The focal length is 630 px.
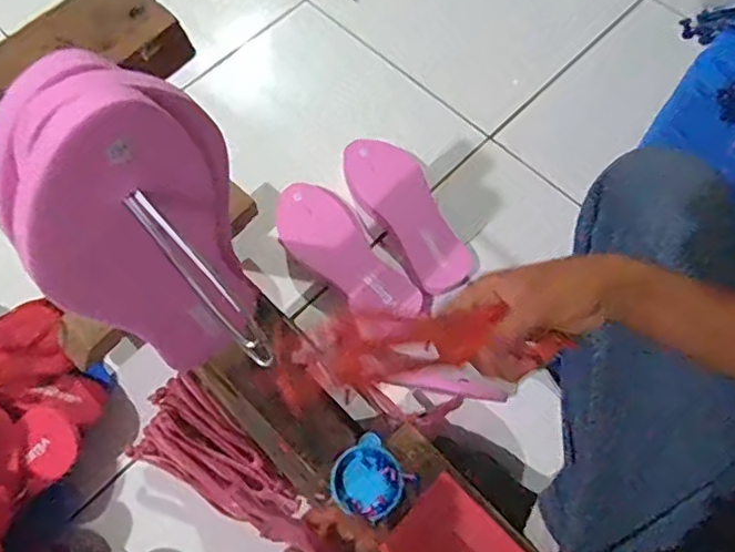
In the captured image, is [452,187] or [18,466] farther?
[452,187]

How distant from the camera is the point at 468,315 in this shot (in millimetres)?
464

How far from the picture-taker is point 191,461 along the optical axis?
2.325 ft

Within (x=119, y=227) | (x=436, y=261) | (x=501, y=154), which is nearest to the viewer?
(x=119, y=227)

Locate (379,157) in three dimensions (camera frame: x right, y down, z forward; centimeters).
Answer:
(1.6, -16.2, 85.2)

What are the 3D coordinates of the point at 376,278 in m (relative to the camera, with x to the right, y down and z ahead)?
(0.011, 0.002, 0.798)

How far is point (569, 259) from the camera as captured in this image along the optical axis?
0.478 metres

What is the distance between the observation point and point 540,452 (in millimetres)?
727

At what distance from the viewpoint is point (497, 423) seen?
739 mm

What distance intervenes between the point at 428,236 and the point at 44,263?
58.6 centimetres

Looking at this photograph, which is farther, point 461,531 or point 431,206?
point 431,206

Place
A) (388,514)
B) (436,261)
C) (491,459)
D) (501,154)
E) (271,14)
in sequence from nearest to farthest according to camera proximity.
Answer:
(388,514) < (491,459) < (436,261) < (501,154) < (271,14)

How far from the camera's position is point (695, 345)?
467 mm

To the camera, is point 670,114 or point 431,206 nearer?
point 670,114

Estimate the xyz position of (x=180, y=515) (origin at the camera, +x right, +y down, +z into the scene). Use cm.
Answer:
(-21.4, 27.1, 71.6)

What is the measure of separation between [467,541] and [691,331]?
308mm

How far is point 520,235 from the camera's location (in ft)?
2.770

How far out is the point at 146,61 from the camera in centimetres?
28.2

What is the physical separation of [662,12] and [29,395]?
41.77 inches

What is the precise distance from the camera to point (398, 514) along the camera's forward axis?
643 millimetres

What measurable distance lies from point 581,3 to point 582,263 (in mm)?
778

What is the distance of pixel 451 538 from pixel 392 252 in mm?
349

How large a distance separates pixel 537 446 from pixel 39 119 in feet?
2.095
